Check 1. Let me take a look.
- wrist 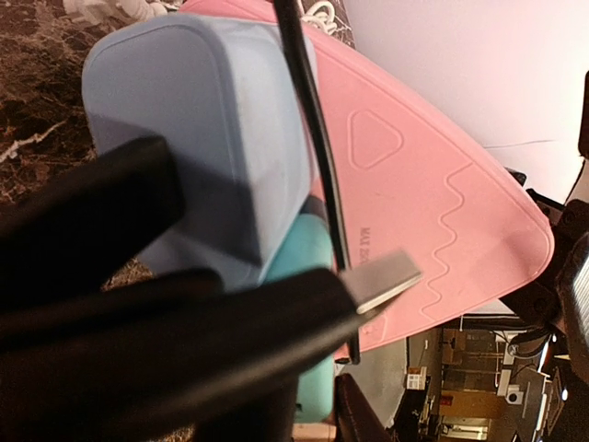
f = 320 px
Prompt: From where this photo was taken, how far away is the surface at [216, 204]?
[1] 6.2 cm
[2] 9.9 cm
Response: 1

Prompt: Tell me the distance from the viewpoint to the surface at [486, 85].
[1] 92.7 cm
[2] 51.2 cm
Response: 2

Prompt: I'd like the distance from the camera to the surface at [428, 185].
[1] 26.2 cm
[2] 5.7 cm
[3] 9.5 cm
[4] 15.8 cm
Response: 3

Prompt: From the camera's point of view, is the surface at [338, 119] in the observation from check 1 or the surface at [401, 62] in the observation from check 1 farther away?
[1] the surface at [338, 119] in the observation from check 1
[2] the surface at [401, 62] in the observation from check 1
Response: 2

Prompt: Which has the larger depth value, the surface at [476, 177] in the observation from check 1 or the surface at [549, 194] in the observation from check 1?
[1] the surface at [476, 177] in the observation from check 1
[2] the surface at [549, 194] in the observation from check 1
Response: 2

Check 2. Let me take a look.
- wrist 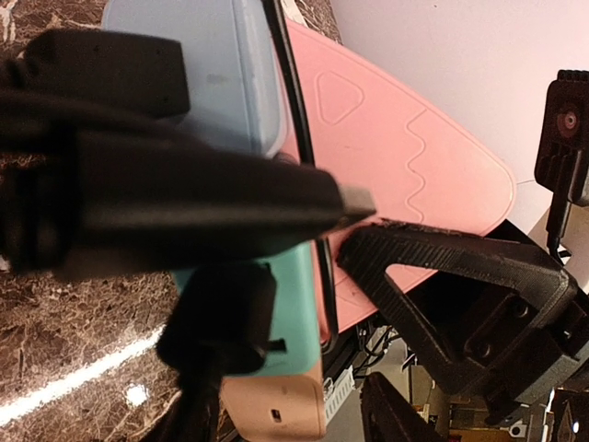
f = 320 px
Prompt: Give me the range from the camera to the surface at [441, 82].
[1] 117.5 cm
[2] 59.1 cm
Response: 2

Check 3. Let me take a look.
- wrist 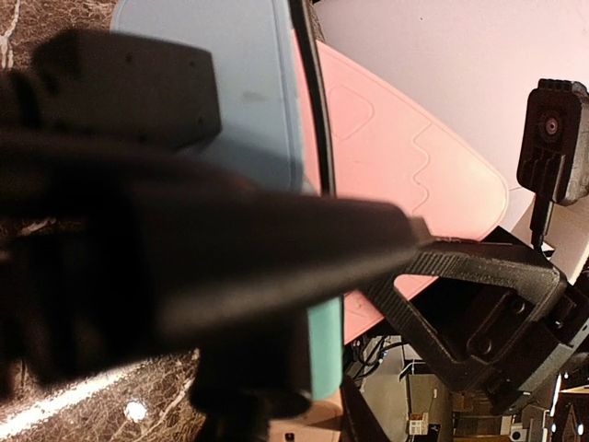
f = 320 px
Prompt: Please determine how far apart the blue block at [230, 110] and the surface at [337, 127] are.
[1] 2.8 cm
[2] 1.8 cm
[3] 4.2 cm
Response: 3

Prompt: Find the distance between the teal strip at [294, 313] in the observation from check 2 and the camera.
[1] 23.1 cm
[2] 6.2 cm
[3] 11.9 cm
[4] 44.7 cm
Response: 2

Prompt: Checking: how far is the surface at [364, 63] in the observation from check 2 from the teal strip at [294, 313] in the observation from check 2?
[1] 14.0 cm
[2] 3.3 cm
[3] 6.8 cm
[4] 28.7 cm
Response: 3

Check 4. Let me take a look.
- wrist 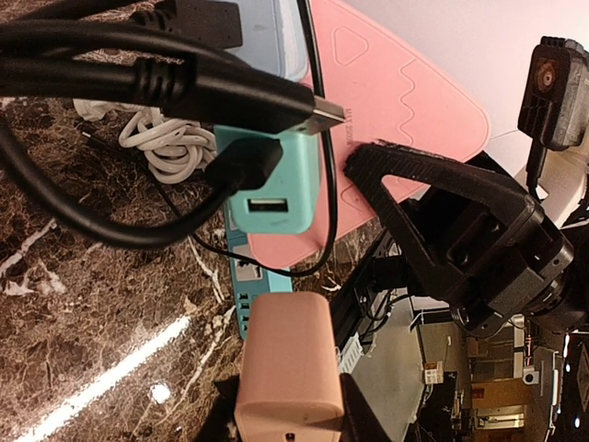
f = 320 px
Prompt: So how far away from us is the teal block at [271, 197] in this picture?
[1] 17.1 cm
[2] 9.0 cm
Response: 2

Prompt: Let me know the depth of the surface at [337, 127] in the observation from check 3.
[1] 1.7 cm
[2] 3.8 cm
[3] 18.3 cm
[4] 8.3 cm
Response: 4

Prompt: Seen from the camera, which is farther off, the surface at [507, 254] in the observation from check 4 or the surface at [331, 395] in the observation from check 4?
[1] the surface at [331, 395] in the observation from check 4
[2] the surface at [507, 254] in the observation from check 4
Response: 2

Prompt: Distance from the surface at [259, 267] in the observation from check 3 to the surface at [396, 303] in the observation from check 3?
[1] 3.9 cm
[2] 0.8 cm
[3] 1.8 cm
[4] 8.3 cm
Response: 4

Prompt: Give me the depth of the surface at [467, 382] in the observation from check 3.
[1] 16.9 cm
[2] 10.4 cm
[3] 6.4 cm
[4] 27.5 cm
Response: 2

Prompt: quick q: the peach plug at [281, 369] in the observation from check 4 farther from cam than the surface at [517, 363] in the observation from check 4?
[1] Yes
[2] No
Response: 2

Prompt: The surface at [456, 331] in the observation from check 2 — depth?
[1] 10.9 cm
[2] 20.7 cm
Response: 1

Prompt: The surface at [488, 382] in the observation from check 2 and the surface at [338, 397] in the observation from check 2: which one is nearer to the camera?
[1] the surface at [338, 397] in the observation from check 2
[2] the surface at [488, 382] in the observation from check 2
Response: 2

